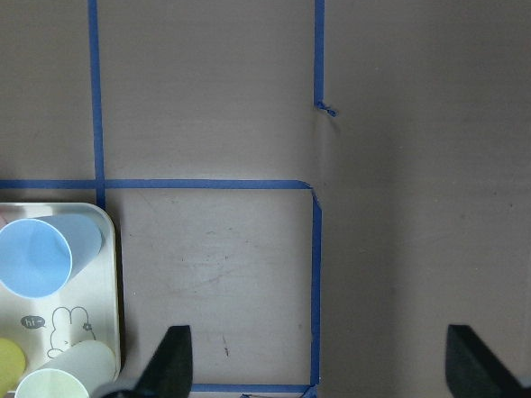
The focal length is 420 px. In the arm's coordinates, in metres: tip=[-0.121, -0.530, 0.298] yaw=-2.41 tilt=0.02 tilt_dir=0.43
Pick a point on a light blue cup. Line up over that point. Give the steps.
Light blue cup: pixel (45, 249)
Spot straight below the gripper: (307, 208)
Error right in the image ≈ -0.281 m
Error up in the image ≈ -0.039 m
Image right, in the arm's axes = (cos(yaw), sin(yaw)) = (cos(-2.41), sin(-2.41)) = (-0.744, -0.668)
Image up, in the arm's axes = (-sin(yaw), cos(yaw)) = (0.668, -0.744)
Move = error right × image right + error up × image up = -0.281 × (-0.744, -0.668) + (-0.039) × (0.668, -0.744) = (0.183, 0.217) m
Target = tip + move = (-0.121, -0.530) + (0.183, 0.217) = (0.062, -0.313) m
Length of the move = √(0.183² + 0.217²) = 0.284 m
Lined up to begin with (within 0.02 m)? 0.284 ≥ 0.02, so no
